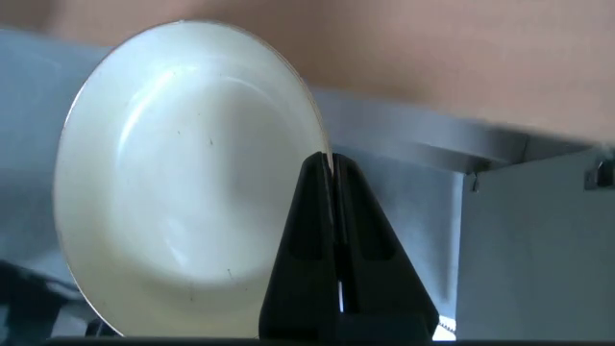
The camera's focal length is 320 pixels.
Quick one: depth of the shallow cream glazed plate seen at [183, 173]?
16.8 cm.

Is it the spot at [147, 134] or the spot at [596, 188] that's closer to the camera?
The spot at [147, 134].

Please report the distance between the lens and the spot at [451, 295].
85.0 cm.

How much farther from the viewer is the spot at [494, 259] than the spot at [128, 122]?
29.1 cm.

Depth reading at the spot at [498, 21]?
15.0 cm.

